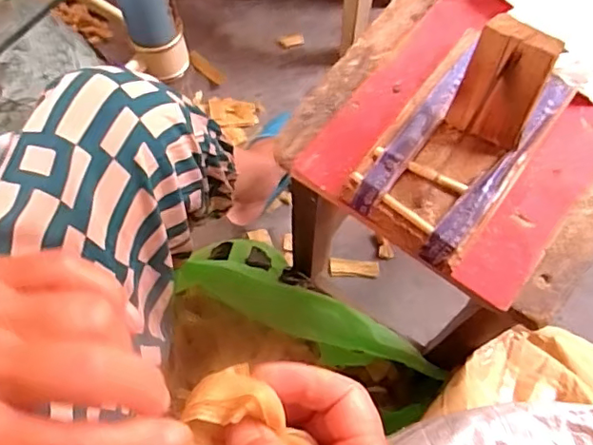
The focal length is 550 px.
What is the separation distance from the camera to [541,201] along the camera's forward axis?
37.5cm

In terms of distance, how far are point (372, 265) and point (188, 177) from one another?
0.424 m

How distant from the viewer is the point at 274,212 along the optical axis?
0.853 meters

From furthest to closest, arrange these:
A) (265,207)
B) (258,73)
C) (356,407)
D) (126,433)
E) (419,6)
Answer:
(258,73) → (265,207) → (419,6) → (356,407) → (126,433)

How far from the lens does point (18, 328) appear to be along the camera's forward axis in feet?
0.622

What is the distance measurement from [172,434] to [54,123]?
0.264 metres

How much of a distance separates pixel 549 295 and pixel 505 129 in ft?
0.361

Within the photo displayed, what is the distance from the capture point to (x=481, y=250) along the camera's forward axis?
35.9 centimetres

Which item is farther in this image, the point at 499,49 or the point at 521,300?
the point at 521,300

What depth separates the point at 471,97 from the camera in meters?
0.352

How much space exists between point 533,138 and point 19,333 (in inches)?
12.83

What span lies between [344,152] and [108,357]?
243mm

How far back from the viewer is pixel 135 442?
0.190 meters

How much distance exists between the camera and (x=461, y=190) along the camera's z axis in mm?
351

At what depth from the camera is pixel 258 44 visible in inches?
38.62

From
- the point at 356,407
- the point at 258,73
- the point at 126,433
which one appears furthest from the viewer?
the point at 258,73

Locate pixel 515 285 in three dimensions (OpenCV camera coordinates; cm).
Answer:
(13.9, 4.0, 35.1)

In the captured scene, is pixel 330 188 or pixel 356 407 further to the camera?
pixel 330 188

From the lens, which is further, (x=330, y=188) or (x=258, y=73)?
(x=258, y=73)

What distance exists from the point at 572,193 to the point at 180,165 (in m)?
0.285

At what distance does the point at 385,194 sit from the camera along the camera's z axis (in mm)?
350

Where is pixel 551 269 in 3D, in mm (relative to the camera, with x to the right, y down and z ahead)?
(168, 31, 366)

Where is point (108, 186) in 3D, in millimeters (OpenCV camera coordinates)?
(-131, -24, 387)
